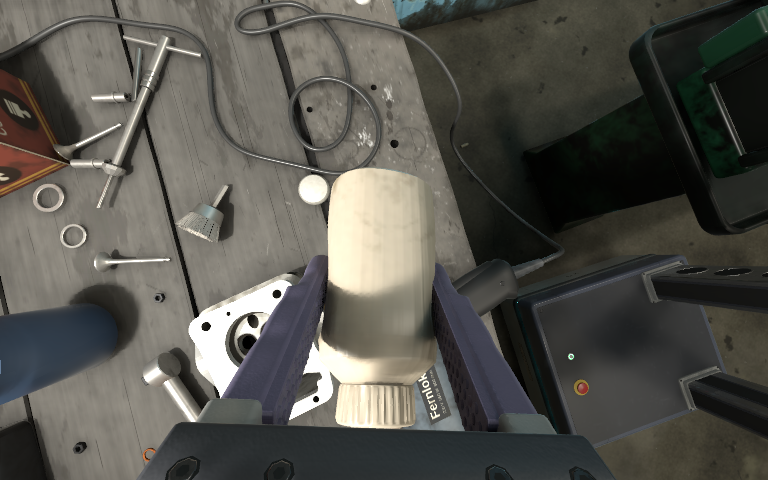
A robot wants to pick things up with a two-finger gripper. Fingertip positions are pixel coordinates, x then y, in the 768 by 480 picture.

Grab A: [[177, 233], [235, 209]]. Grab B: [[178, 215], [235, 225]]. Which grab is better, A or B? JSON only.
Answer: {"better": "B", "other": "blocked"}

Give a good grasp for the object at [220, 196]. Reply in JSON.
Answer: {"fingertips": [[196, 200], [235, 219]]}

